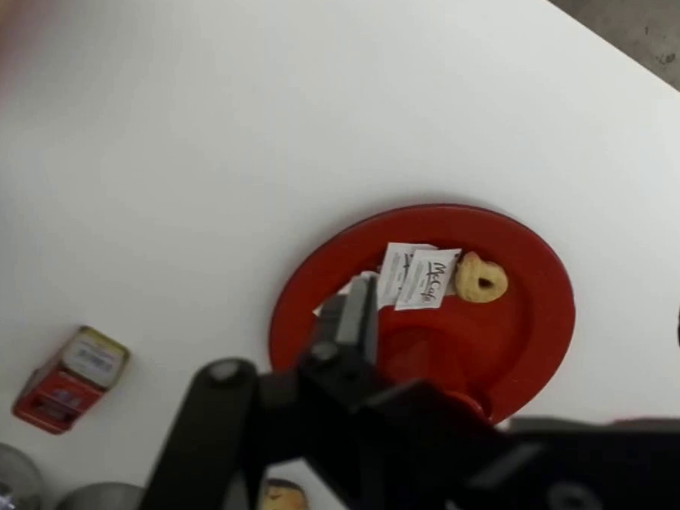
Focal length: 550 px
1. How far should the jaws open to grab the small red box seen at (69,381)?
0.049 meters.
2. How far are the red plate seen at (552,298) and the small red box seen at (69,381) from each other?
0.384 meters.
3. From where this photo was taken, how far away is the red plate seen at (552,298)?
0.476 meters.
4. What's the z-distance of the small red box seen at (69,381) from the camera?
0.414 meters.
